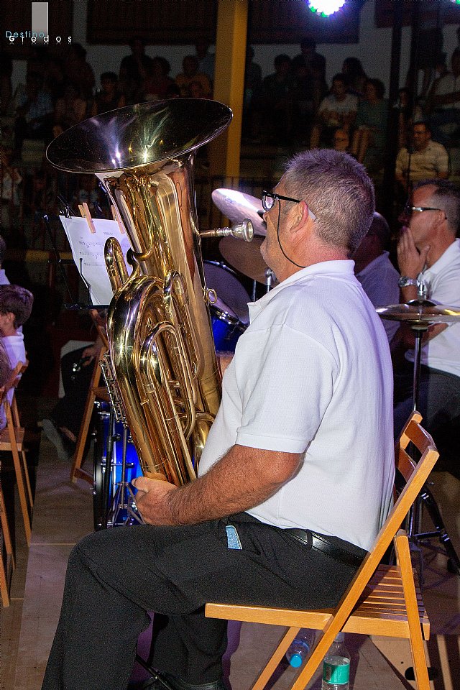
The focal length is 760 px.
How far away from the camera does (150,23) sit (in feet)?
25.2

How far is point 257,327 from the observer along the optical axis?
168 centimetres

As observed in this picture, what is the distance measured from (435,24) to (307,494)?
6.13m

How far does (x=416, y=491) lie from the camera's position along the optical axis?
163 cm

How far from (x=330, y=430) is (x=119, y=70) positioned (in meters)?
6.67

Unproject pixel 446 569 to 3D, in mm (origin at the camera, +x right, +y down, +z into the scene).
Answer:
(1016, 1053, 3555)

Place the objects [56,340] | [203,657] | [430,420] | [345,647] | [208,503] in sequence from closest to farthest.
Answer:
[208,503], [203,657], [345,647], [430,420], [56,340]

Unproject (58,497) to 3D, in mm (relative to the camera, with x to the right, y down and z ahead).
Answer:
(-947, 844, 4188)

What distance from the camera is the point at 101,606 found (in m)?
1.72

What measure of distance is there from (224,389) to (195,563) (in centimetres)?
40

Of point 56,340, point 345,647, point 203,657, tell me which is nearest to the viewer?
point 203,657

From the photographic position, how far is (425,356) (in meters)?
3.88

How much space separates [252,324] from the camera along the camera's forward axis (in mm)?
1696

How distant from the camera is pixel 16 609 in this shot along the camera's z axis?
9.58 feet

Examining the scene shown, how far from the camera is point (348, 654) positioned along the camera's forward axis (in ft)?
7.98

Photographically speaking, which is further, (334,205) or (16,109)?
(16,109)

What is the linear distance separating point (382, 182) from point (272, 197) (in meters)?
5.61

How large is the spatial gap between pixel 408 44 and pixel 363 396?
6.18m

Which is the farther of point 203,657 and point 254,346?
point 203,657

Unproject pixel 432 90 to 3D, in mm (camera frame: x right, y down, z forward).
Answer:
(1785, -2242, 6688)

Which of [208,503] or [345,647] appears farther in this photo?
[345,647]

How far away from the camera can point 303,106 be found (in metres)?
7.53

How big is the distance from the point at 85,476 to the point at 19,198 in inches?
146
